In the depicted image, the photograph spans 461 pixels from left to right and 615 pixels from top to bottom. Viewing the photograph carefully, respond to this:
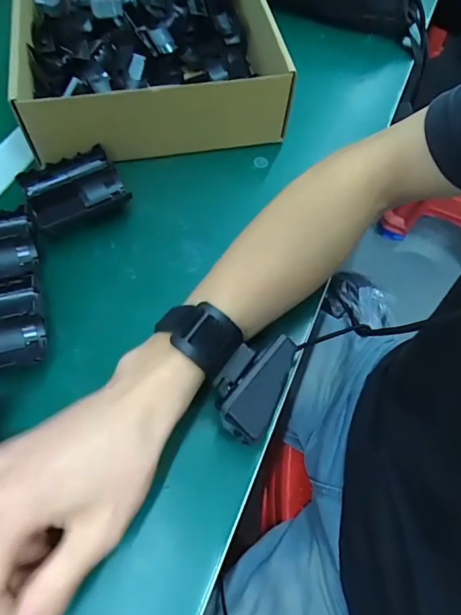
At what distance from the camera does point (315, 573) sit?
0.431 m

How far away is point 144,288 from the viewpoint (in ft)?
1.100

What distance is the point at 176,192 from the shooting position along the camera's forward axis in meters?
0.372

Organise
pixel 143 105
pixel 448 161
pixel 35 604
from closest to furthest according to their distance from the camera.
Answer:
pixel 35 604 → pixel 448 161 → pixel 143 105

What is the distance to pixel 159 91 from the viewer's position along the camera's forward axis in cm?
33.7

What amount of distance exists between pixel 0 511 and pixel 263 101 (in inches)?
14.97

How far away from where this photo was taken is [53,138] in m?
0.360

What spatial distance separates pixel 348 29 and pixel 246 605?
663 mm

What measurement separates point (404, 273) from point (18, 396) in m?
1.132

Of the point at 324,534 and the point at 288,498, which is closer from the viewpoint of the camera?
the point at 324,534

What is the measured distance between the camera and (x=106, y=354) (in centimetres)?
31.2

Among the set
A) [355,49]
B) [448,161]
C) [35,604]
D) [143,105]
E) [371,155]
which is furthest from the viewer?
[355,49]

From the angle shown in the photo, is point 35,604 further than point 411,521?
No

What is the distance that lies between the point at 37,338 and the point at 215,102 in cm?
25.2

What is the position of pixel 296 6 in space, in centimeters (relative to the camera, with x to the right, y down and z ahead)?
(7.8, -35.7, 49.3)

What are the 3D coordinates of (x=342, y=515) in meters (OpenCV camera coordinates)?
(0.113, 0.211, 0.438)

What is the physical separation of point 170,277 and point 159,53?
0.817ft

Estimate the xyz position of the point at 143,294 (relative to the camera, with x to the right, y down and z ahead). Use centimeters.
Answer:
(-6.9, -1.1, 33.3)

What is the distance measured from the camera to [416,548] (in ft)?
1.151

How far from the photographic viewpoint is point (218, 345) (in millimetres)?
256

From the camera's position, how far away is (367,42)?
1.627ft

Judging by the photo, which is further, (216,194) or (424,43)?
(424,43)

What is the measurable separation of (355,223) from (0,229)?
0.275 meters
